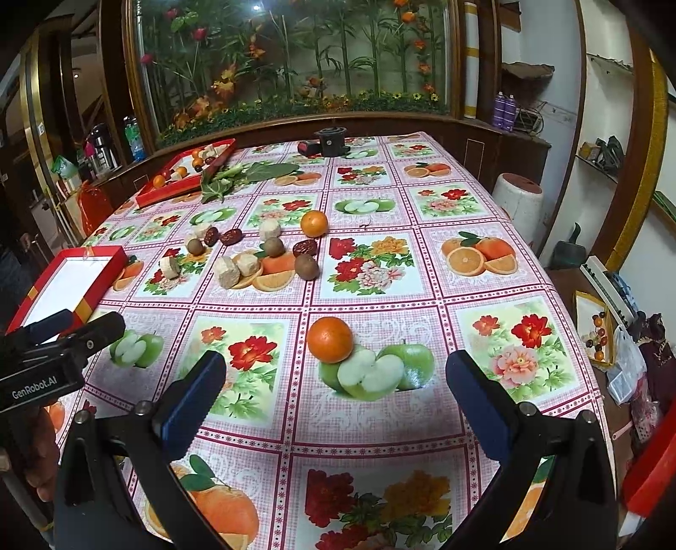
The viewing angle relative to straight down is 47 deg.
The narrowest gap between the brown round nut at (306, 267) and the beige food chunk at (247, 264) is 45 millimeters.
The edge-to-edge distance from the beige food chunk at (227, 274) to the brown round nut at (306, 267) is 59 millimeters.
